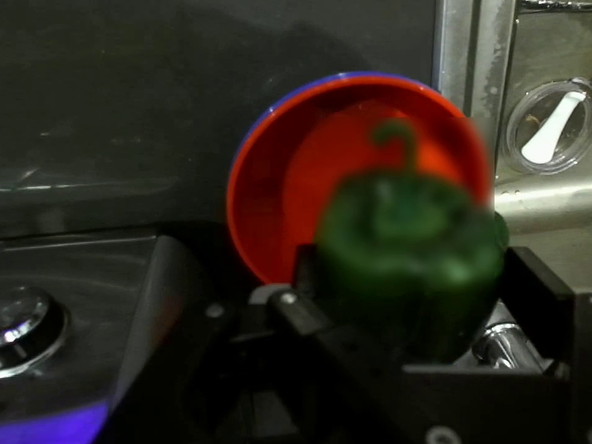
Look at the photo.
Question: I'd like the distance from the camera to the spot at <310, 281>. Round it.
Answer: 13 centimetres.

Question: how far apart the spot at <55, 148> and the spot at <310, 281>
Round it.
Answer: Around 20 centimetres, point to point.

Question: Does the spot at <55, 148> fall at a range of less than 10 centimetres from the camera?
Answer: no

